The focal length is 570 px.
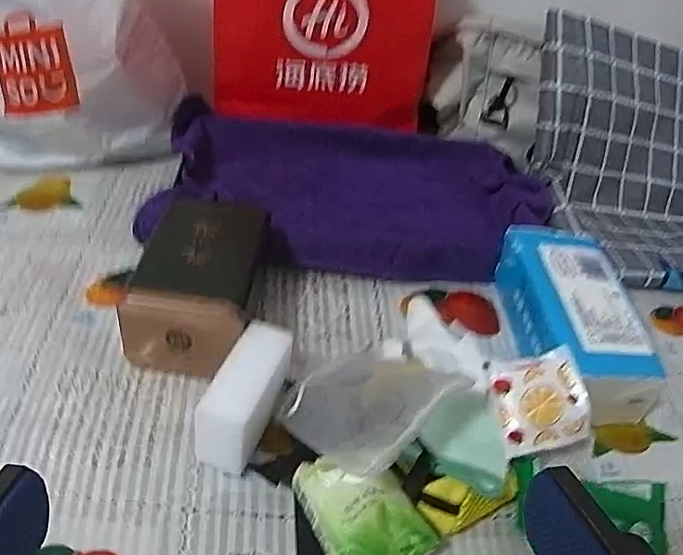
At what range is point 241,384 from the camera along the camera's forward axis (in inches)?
12.00

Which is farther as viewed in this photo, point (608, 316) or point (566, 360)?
point (608, 316)

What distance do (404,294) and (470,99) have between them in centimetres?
29.2

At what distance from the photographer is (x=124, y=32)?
45.8cm

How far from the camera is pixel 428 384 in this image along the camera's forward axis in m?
0.294

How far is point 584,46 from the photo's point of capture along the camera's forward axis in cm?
53.9

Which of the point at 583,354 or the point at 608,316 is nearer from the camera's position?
the point at 583,354

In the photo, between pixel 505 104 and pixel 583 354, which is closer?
pixel 583 354

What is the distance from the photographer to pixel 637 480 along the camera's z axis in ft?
1.122

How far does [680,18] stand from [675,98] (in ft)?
0.682

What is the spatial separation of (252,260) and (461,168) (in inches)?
13.08

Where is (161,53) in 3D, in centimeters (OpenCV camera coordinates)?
(-17.8, -22.9, 52.7)

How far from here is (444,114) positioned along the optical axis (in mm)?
640

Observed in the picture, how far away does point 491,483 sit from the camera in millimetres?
289

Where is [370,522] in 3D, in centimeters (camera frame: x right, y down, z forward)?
(1.6, 12.3, 26.9)

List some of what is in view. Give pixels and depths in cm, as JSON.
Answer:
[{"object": "fruit-print sachet", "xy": [540, 408], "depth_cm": 32.9}, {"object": "white sponge block", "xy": [244, 399], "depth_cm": 29.8}, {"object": "white plastic bag", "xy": [47, 34], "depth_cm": 42.6}, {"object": "light green tissue pack", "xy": [365, 520], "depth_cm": 26.9}, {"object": "dark box", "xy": [196, 271], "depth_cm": 35.3}, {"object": "red paper bag", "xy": [328, 11], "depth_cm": 53.3}]

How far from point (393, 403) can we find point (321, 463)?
50 mm

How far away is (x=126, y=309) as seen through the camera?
33.3 centimetres
